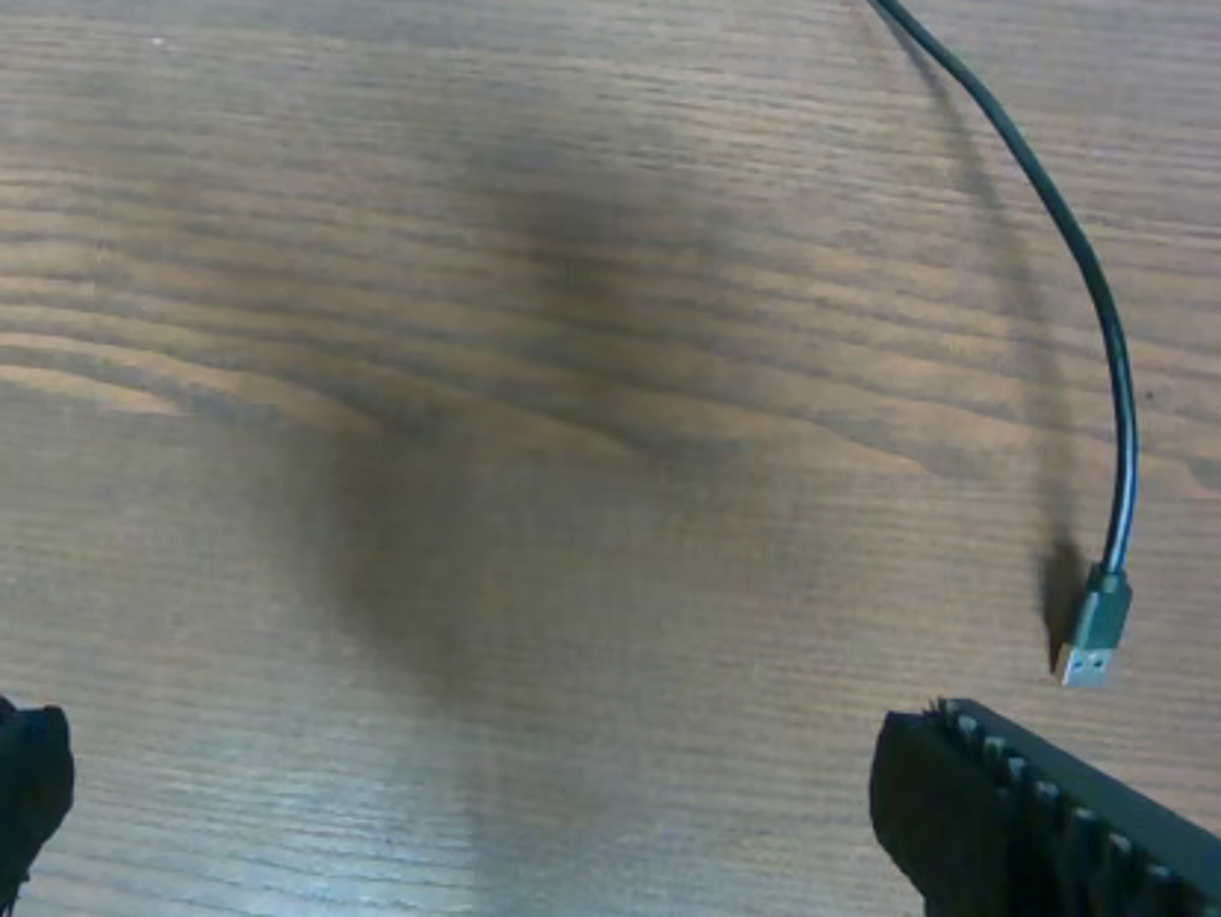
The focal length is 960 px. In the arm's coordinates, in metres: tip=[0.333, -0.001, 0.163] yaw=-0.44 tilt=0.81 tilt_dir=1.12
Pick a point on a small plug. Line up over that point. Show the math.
Small plug: at (1083, 661)
Spot straight below the gripper: (464, 768)
Error right in the picture ~ 0.170 m
Error up in the picture ~ 0.028 m
Picture right, in the arm's axes = (cos(yaw), sin(yaw)) = (cos(-0.44), sin(-0.44)) = (0.905, -0.426)
Picture up, in the arm's axes = (-sin(yaw), cos(yaw)) = (0.426, 0.905)
Move = error right * picture right + error up * picture up = 0.170 * (0.905, -0.426) + 0.028 * (0.426, 0.905) = (0.166, -0.047) m
Goal = tip + move = (0.333, -0.001) + (0.166, -0.047) = (0.499, -0.048) m
Distance to move = sqrt(0.166**2 + (-0.047)**2) = 0.173 m
Lined up before moving (within 0.02 m)? 0.173 >= 0.02, so no
